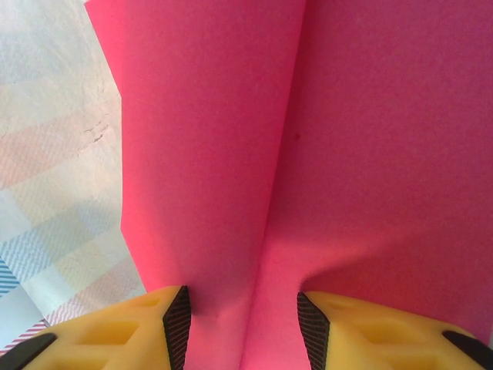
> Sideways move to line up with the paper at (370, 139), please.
Looks like 2.3 centimeters to the right.
